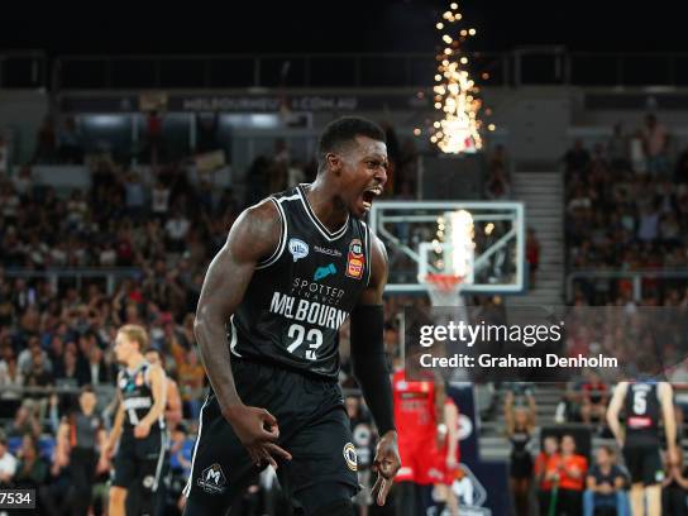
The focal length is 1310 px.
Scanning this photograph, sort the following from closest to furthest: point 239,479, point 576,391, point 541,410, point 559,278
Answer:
point 239,479 < point 576,391 < point 541,410 < point 559,278

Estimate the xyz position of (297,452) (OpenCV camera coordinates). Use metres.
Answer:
(-0.18, 0.78, 5.25)

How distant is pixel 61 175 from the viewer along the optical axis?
26977 mm

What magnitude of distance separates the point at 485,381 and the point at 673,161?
17.9 meters

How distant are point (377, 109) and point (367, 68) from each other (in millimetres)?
926

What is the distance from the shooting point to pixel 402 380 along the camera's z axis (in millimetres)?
12848

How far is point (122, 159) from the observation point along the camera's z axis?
2788 centimetres

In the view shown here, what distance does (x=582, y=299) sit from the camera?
20166 mm

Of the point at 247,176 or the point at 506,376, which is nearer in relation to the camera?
the point at 506,376

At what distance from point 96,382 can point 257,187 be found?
795 centimetres

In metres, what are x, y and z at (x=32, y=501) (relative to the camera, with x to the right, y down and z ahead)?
(-2.50, 1.95, 10.51)

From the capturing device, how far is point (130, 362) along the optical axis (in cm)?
1186

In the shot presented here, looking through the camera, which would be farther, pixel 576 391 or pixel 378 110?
pixel 378 110

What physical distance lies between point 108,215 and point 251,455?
2012 centimetres

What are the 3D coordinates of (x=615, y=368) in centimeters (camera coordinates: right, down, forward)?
(192, 78, 932)

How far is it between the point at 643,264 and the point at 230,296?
57.7ft

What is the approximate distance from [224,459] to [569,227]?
18758mm

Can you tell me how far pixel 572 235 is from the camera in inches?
915

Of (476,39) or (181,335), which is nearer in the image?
(181,335)

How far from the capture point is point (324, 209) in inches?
213

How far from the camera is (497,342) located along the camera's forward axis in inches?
351

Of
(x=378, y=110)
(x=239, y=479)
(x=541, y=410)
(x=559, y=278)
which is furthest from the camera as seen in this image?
(x=378, y=110)

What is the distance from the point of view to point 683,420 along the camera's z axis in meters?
15.4
